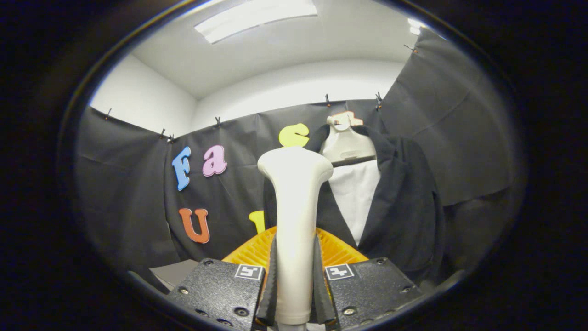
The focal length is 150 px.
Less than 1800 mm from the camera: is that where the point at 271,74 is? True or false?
true
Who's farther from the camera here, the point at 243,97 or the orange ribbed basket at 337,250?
the point at 243,97
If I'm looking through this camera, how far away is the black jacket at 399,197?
~222 mm
